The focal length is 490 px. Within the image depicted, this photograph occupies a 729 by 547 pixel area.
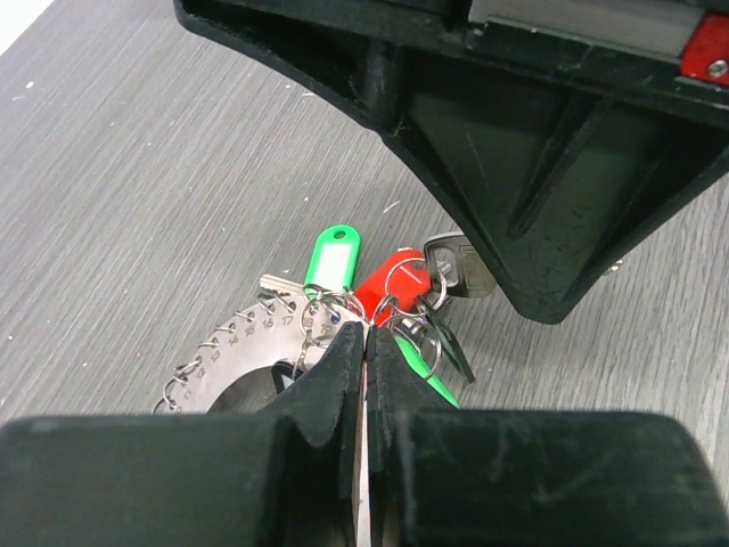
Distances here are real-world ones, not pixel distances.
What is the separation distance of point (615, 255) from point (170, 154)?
0.299 meters

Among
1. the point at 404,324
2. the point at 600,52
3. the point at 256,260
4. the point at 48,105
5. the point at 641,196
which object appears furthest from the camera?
the point at 48,105

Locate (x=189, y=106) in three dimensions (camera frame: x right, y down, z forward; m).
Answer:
(-0.125, -0.119, 0.354)

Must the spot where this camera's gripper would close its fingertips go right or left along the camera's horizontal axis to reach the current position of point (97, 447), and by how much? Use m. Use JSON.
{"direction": "left", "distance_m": 0.018}

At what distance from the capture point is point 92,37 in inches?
18.54

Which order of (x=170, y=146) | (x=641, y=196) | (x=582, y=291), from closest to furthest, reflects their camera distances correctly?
(x=641, y=196)
(x=582, y=291)
(x=170, y=146)

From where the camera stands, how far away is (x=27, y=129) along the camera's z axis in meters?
0.422

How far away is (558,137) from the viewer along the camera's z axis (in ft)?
0.321

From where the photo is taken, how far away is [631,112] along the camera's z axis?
0.089 meters

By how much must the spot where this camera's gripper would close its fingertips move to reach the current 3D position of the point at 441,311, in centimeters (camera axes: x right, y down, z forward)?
(3.2, -0.3, 5.6)

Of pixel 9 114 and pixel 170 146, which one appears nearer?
pixel 170 146

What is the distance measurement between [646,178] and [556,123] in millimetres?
22

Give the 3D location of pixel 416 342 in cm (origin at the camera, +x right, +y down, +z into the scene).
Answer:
(2.1, 2.7, 19.4)

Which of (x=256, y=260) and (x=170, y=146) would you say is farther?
(x=170, y=146)

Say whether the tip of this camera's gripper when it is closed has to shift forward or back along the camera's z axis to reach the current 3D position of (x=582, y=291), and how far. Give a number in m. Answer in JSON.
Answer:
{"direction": "back", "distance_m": 0.023}

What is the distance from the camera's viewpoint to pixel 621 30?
0.063m

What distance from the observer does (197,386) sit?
190 mm

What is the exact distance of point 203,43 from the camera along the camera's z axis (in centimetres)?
39.4

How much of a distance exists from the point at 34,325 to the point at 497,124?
300 mm

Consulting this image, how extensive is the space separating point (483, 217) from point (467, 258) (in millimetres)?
29

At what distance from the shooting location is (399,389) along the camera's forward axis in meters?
0.092

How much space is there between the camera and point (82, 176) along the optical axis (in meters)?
0.357

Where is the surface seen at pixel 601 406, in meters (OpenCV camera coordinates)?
(0.083, 0.046, 0.169)

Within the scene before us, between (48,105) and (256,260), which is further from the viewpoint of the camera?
(48,105)

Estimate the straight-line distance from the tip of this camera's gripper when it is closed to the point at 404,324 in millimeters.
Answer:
47

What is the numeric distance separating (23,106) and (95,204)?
20.1 cm
